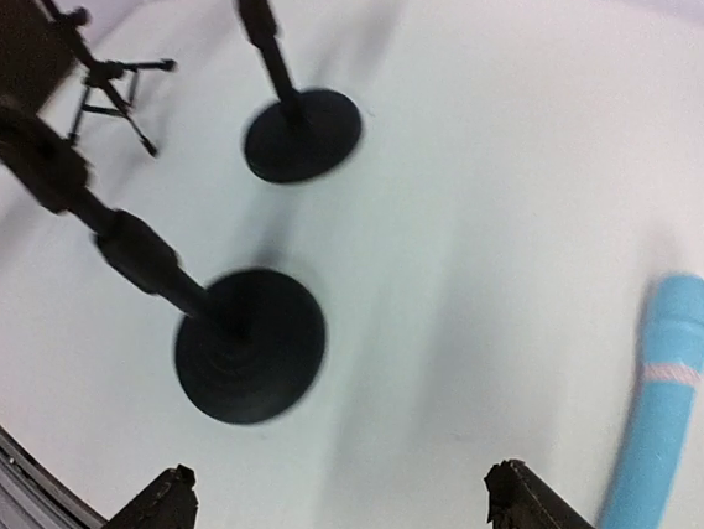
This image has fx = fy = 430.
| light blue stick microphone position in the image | (x=662, y=413) |
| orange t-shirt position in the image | not in frame |
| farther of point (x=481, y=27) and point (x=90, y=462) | point (x=481, y=27) |
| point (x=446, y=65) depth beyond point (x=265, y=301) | 0.11 meters |
